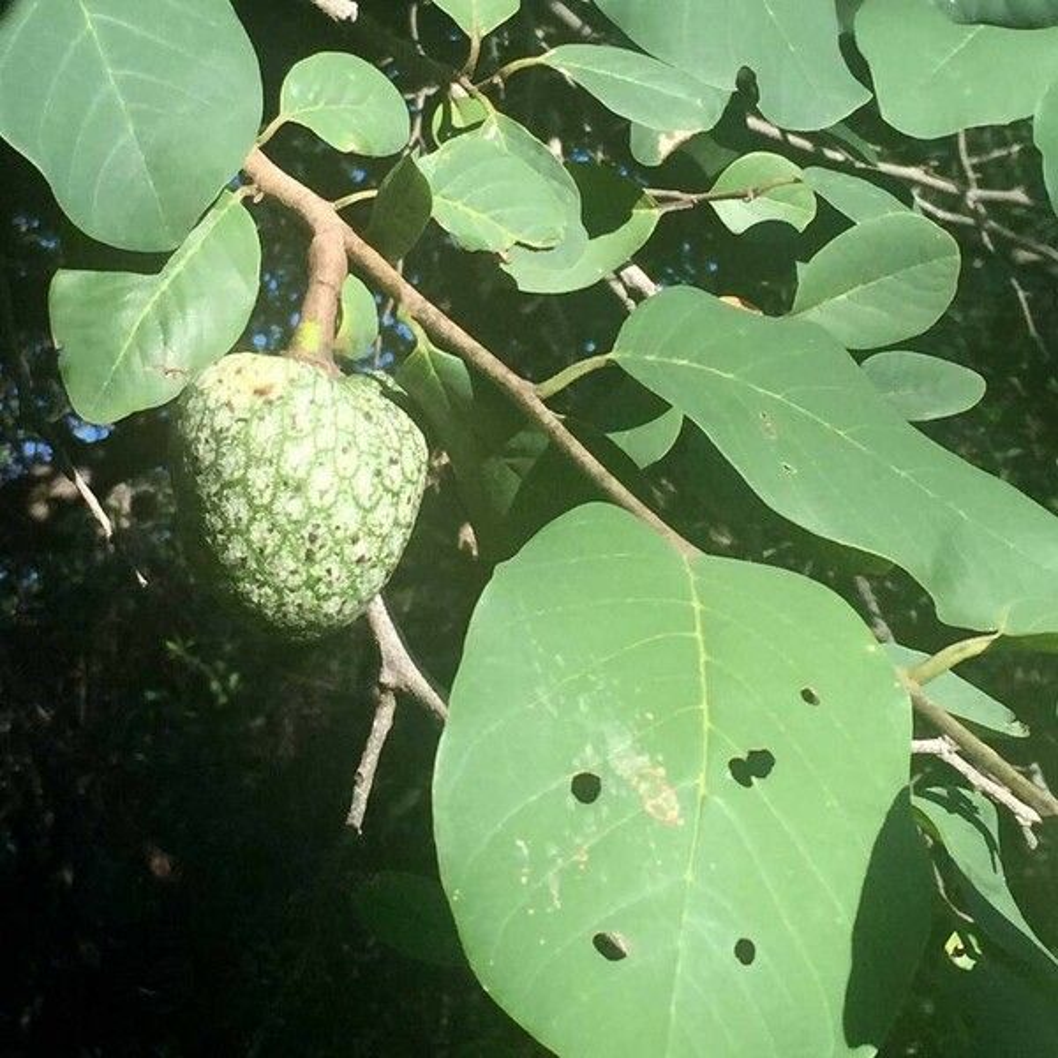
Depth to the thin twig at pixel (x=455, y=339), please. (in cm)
About 39.0 centimeters
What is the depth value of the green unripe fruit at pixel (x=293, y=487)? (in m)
About 0.368 meters
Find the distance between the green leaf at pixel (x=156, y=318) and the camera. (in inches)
About 15.3 inches
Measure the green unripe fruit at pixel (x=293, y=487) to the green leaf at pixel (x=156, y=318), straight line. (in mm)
About 46 millimeters
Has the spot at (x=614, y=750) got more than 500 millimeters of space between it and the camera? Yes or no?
No
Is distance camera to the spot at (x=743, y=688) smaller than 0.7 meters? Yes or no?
Yes
